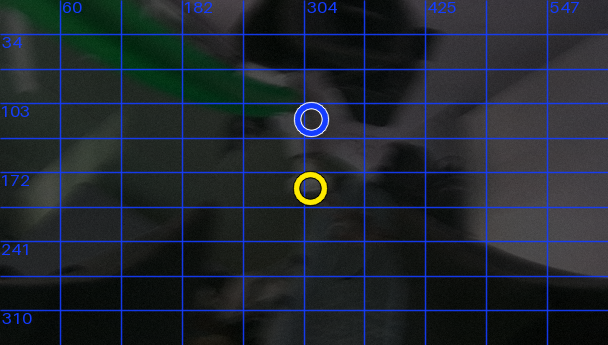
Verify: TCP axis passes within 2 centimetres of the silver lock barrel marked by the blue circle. no
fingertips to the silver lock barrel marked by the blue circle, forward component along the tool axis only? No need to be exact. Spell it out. three centimetres
